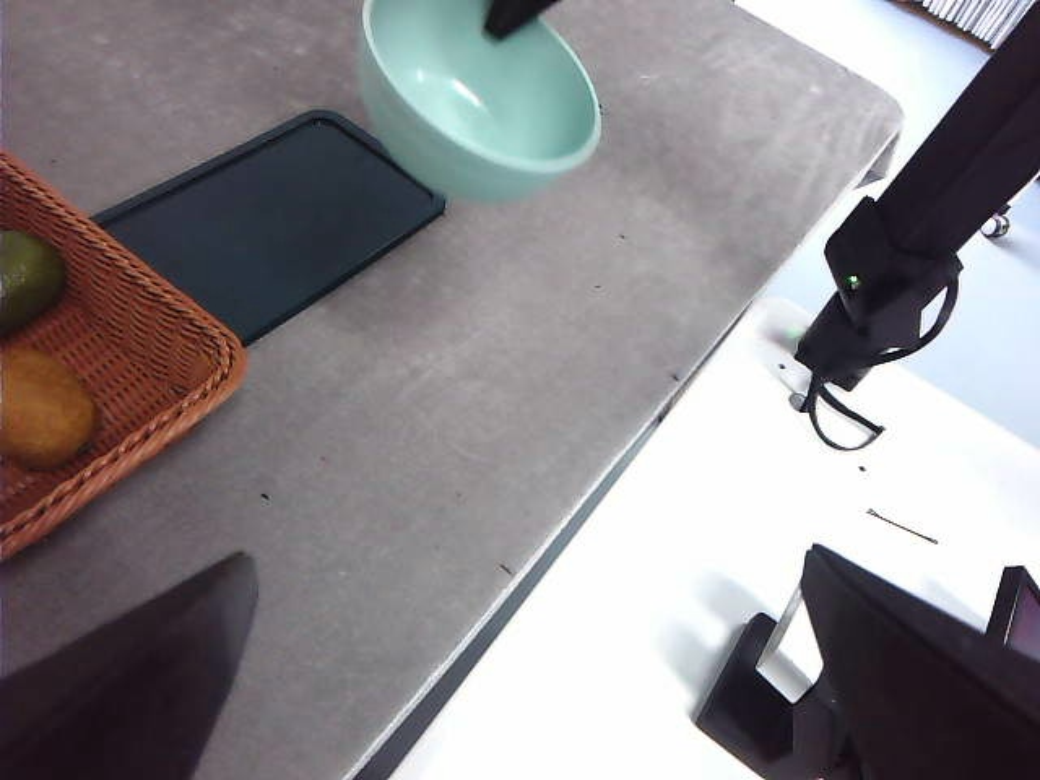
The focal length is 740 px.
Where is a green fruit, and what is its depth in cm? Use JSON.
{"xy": [25, 277], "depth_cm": 45.5}
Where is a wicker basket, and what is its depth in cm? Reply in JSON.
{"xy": [147, 350], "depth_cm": 47.8}
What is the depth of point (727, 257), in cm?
69.1
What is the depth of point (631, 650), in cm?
45.2
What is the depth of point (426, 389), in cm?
53.5
